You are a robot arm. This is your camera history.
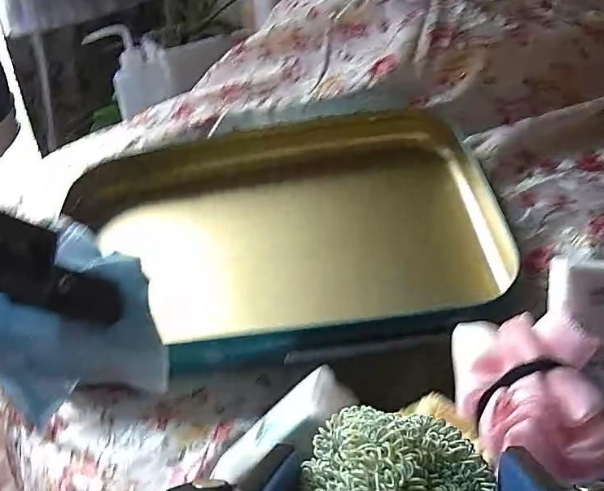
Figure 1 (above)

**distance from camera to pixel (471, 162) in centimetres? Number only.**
42.0

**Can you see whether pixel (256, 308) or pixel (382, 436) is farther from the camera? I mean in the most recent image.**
pixel (256, 308)

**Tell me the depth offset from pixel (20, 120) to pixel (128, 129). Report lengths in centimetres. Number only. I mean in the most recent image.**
-52.9

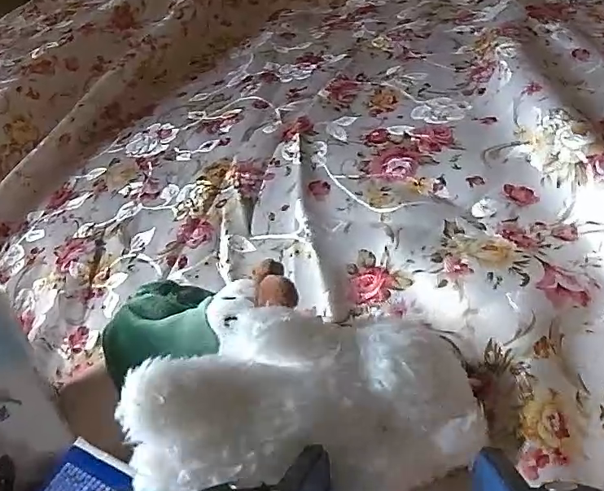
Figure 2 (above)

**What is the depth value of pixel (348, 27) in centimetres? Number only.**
50.4

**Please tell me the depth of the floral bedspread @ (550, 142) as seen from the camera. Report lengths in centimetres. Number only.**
28.2

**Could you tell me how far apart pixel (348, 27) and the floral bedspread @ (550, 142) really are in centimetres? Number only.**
27.4

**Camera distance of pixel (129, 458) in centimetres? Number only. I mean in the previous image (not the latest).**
30.8

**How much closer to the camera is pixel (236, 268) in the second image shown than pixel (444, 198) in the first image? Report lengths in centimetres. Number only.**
13.2

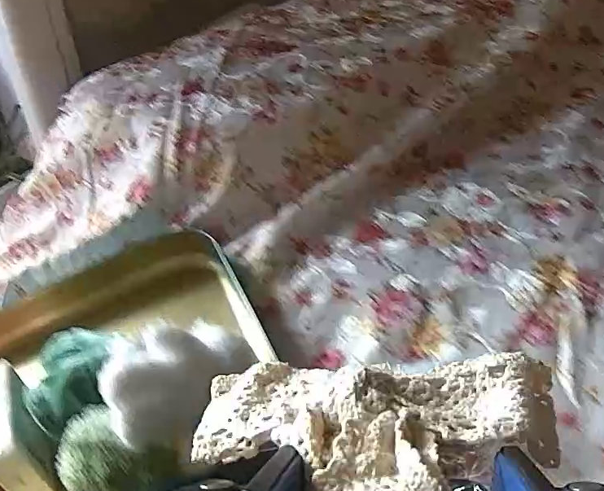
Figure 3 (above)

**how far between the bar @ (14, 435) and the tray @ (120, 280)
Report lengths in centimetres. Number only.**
16.9

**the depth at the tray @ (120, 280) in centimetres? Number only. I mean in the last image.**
45.7

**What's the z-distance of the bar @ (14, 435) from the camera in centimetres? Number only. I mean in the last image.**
30.9

